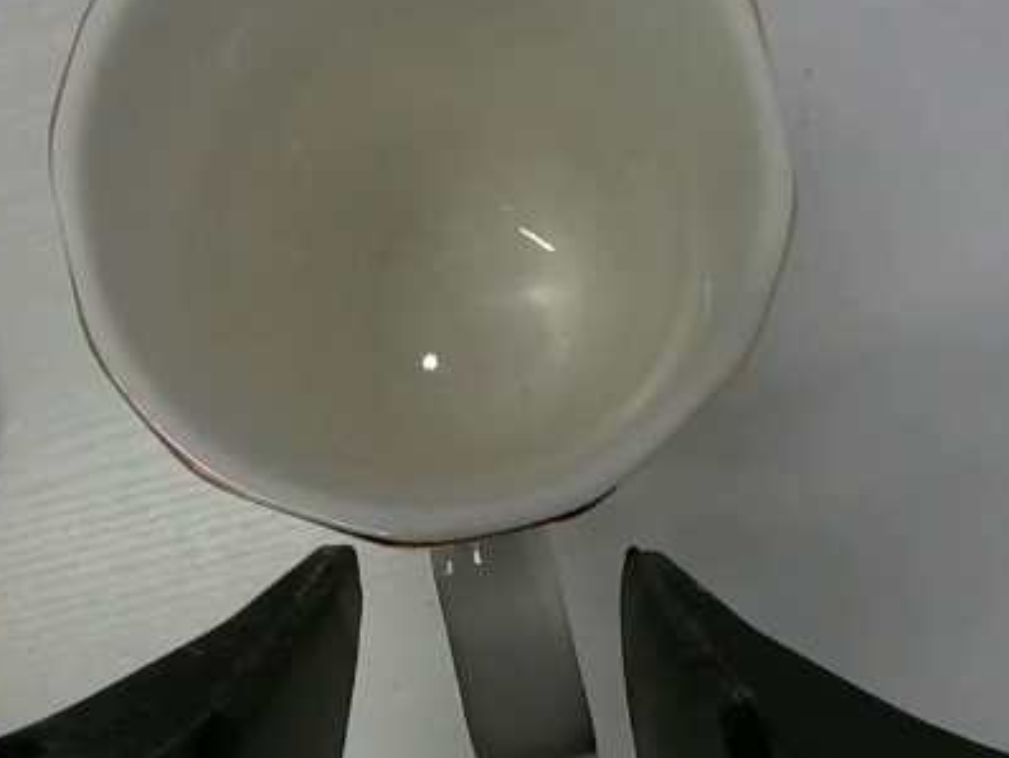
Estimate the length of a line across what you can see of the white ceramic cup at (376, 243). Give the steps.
Actual size ≈ 8.0 cm
Endpoints: (56, 117), (723, 380)
Size in the image = √((723 − 56)² + (380 − 117)²) = 717 px
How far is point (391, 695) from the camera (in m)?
0.221
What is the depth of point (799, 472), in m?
0.222
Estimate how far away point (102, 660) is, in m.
0.222
